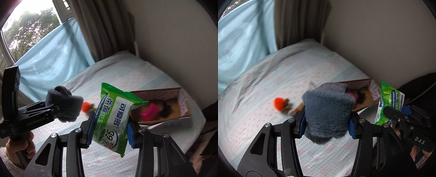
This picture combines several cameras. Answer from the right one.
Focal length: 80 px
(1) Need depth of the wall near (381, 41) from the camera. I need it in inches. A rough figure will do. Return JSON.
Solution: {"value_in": 21}
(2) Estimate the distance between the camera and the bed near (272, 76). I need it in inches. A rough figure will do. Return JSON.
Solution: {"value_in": 20}
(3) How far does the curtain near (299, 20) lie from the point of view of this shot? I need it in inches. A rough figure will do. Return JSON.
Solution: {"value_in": 25}
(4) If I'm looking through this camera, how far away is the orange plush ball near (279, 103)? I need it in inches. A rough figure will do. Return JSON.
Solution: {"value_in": 15}
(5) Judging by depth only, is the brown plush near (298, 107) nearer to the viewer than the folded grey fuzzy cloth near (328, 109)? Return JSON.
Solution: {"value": false}
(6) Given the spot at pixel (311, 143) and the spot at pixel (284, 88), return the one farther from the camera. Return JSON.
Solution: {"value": "spot at pixel (284, 88)"}
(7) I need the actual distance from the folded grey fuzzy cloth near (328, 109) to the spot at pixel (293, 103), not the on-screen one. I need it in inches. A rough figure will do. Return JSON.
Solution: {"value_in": 17}
